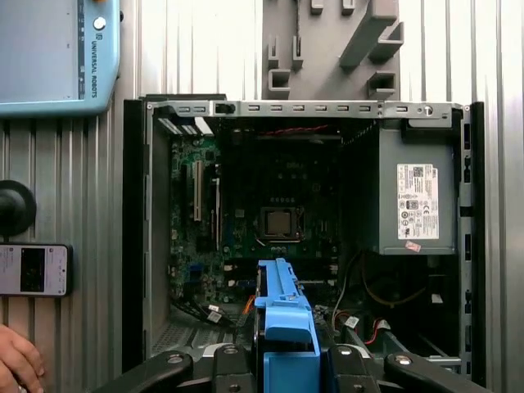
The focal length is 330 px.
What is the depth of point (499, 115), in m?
0.489
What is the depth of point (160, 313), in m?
0.428
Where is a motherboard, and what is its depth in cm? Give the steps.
Location: (251, 201)
Endpoints: (171, 218), (338, 221)
Span in the image = √((338 − 171)² + (221 − 218)²) = 167 px
Real span ≈ 24.3 cm
Distance = focal length × real span / span in the image = 330 × 24.3 / 167 = 48.0 cm
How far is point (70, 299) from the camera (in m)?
0.483
